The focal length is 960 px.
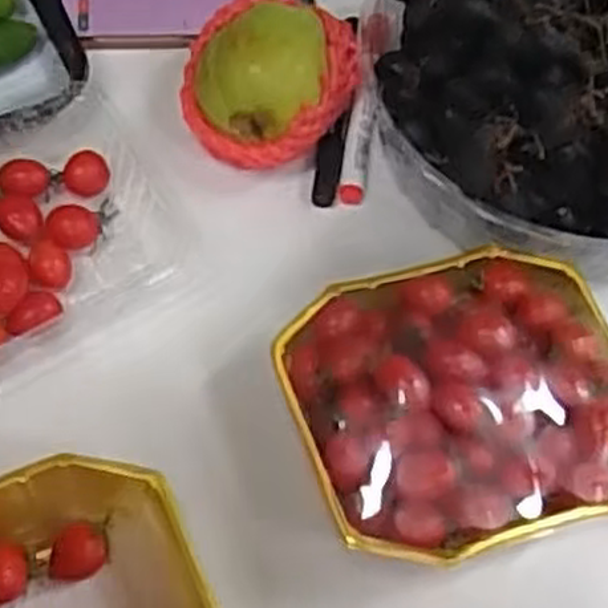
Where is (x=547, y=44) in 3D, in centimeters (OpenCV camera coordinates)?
(11.3, -12.0, 44.4)

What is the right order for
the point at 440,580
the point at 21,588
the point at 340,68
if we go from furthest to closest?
1. the point at 340,68
2. the point at 440,580
3. the point at 21,588

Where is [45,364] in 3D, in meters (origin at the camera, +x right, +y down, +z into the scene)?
(-0.128, 0.030, 0.475)

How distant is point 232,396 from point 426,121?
0.575 ft

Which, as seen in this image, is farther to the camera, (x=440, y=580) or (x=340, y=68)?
(x=340, y=68)

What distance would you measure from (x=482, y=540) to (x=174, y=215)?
0.222m

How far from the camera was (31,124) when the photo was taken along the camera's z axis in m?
0.513

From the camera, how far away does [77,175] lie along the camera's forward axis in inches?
19.73

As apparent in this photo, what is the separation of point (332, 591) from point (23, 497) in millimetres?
146

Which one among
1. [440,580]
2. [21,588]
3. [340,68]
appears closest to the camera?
[21,588]

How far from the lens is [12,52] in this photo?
1.774 feet

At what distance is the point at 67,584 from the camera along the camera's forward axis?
0.430m

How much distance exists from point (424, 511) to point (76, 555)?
15.2 cm

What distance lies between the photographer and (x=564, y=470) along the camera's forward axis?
427mm

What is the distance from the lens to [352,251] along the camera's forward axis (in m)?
0.525

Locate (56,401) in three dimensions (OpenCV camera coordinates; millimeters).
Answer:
(-123, 48, 478)

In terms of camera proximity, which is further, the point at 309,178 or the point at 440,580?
the point at 309,178

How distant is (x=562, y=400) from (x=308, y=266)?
5.96 inches

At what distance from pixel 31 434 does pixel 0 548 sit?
0.071 m

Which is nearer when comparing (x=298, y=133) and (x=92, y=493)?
(x=92, y=493)

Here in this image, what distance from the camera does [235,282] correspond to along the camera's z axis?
508 mm

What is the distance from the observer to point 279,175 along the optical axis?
535 millimetres

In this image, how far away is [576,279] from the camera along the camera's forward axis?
0.472 metres
